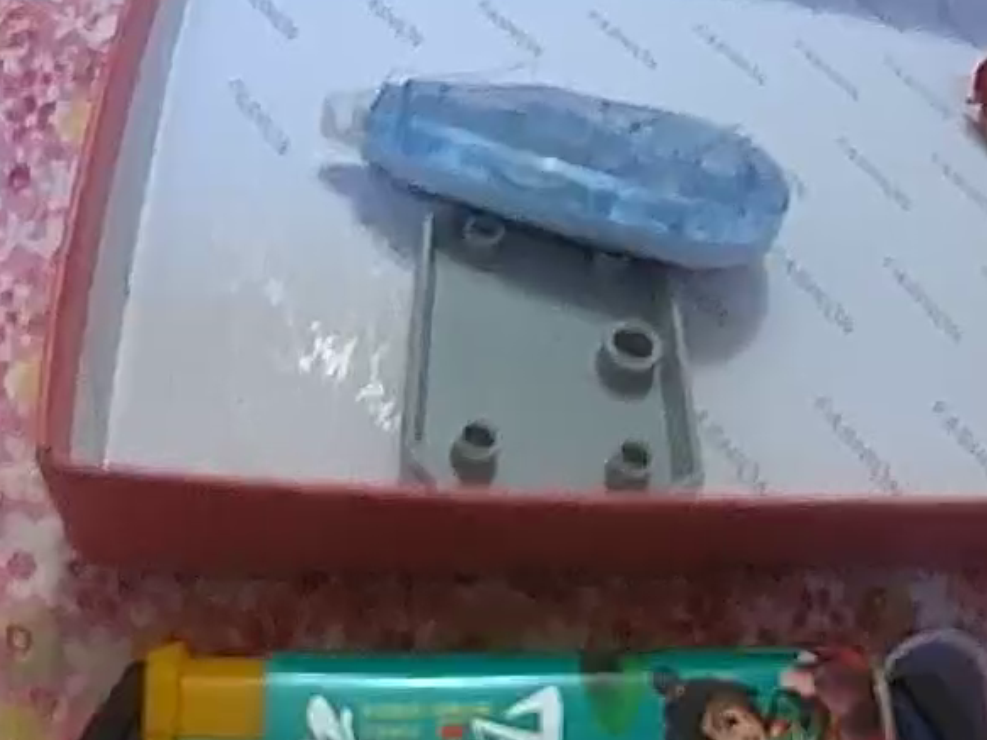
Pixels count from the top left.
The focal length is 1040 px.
The horizontal direction the red shallow box near (725, 517) must move in the image to reach the grey studded plate near (556, 378) is left.
direction to move the blue oval case near (564, 175) to reach the red shallow box near (725, 517), left or right: right
In image terms, the vertical direction the grey studded plate near (556, 378) must move to reach the blue oval case near (564, 175) is up.
The answer for where the blue oval case near (564, 175) is vertically in the image relative to the red shallow box near (725, 517) is up.
